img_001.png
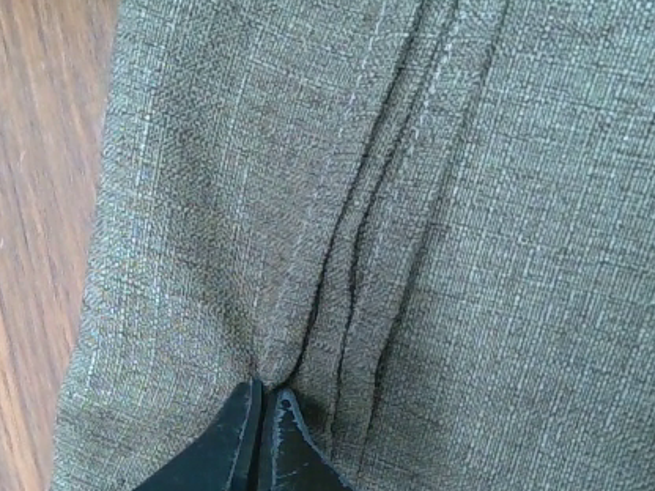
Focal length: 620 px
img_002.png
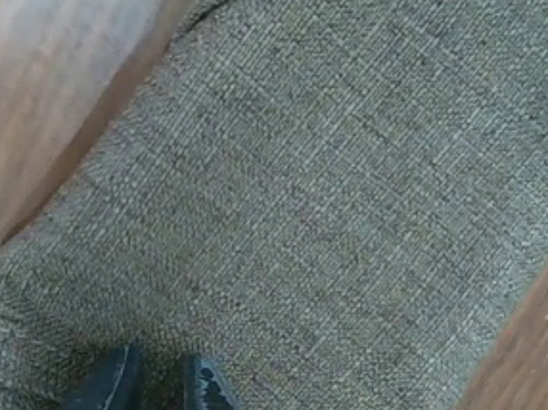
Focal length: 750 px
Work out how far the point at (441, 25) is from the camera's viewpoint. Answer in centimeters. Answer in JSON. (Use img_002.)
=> {"value_cm": 15.5}
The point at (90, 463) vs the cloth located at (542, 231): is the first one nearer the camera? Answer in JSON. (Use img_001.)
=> {"value": false}
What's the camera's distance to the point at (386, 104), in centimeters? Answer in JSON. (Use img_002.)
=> {"value_cm": 15.4}
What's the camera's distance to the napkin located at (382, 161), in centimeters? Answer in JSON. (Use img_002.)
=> {"value_cm": 15.5}
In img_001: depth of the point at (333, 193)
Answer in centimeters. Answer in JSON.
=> {"value_cm": 13.3}
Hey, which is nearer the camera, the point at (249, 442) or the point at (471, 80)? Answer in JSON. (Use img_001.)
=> {"value": "point at (249, 442)"}
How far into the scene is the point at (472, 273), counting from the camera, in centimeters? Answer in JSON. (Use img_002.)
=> {"value_cm": 16.6}
